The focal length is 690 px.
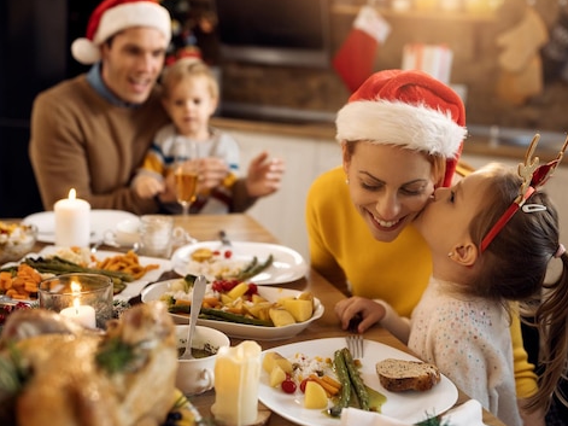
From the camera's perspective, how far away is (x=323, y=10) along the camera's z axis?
14.4ft

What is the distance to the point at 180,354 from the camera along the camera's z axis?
1.18 metres

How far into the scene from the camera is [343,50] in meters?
4.46

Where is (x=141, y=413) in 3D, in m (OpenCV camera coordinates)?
(-0.14, 0.20, 0.69)

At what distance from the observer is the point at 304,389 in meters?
1.13

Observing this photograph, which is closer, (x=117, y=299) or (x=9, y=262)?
(x=117, y=299)

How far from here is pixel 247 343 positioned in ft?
3.35

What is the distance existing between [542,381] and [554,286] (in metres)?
0.20

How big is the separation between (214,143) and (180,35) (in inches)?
68.7

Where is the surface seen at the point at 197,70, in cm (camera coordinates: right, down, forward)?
(-35, -58, 283)

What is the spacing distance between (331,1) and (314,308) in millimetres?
3495

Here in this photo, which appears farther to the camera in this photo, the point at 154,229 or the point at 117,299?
the point at 154,229

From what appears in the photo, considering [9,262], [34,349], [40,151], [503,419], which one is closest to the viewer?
[34,349]

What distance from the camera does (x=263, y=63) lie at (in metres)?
4.83

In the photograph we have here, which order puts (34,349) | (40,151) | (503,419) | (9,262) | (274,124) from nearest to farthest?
(34,349) → (503,419) → (9,262) → (40,151) → (274,124)

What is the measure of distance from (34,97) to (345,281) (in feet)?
9.96

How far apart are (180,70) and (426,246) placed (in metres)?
1.46

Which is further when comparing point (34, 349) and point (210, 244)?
point (210, 244)

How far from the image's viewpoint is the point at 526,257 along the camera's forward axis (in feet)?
4.55

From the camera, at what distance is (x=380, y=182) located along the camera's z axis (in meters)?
1.54

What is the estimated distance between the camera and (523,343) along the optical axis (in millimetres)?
1858

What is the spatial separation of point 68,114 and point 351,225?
1.36 meters

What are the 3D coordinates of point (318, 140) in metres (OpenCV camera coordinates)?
(0.21, -0.43, 4.05)
